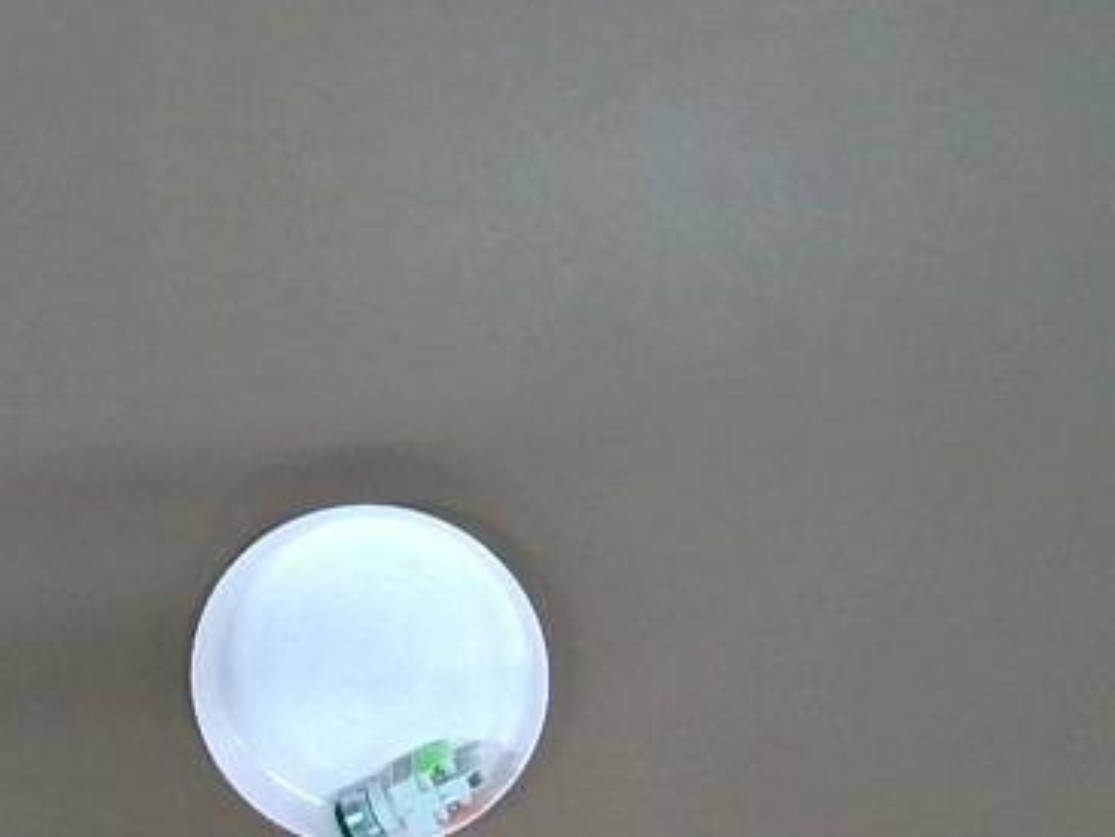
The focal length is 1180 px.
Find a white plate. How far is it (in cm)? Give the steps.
Location: (315, 649)
Edge pixels: (190, 678), (549, 678)
Size in pixels = 549 - 190 = 359 px
Physical size ≈ 18.6 cm
Depth = focal length · physical size / size in pixels = 1180 · 18.6 / 359 = 61.1 cm
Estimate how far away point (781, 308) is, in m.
0.591
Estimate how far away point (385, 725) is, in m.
0.625
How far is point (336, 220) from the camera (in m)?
0.593
